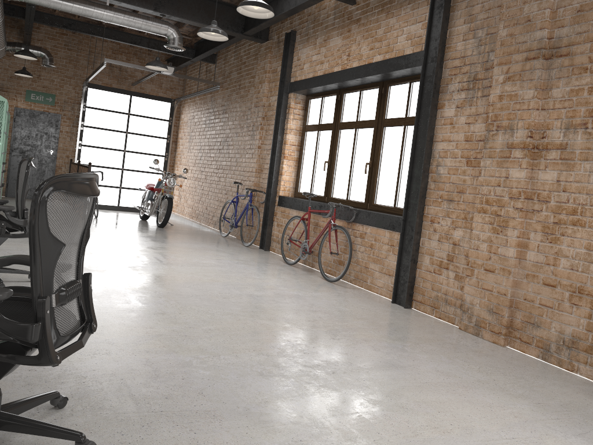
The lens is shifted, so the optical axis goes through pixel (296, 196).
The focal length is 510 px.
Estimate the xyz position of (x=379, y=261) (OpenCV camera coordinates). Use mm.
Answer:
(941, 742, 5851)

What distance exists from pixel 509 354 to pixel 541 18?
9.03ft

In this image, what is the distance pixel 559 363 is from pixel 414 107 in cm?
318

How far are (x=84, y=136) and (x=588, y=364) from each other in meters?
11.9

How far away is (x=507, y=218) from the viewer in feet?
14.2

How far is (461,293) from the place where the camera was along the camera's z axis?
4761 millimetres

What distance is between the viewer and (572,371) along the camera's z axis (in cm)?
378

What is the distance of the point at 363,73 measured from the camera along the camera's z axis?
646 centimetres

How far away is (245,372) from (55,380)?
102 centimetres

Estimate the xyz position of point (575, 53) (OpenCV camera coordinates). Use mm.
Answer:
(2180, -1114, 4001)

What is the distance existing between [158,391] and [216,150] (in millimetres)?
8569

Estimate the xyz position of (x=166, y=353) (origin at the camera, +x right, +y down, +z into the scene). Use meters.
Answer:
(-0.80, 0.97, 3.18)

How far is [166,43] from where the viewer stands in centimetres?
1102

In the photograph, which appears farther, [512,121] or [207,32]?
[207,32]

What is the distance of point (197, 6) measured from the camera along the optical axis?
334 inches

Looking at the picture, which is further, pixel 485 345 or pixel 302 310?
pixel 302 310

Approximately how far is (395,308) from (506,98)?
7.50 feet

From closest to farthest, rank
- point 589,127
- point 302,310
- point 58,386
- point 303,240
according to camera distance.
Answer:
point 58,386, point 589,127, point 302,310, point 303,240

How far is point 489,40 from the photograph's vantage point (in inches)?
187

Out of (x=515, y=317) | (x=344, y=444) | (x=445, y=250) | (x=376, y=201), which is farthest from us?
(x=376, y=201)

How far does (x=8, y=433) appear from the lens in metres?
2.06

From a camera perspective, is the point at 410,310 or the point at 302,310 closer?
the point at 302,310

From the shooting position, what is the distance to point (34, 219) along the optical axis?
166 centimetres
